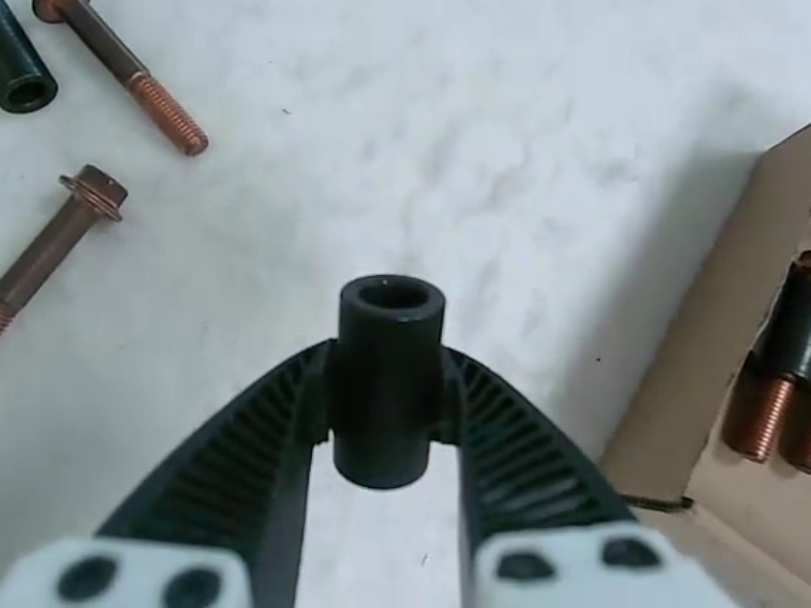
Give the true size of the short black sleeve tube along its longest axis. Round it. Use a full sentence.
The longest visible dimension of the short black sleeve tube is 4 centimeters.
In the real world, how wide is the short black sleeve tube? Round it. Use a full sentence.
The breadth of the short black sleeve tube is about 2 centimeters.
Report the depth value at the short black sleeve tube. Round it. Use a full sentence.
The camera's distance to the short black sleeve tube comes out to 12 centimeters.
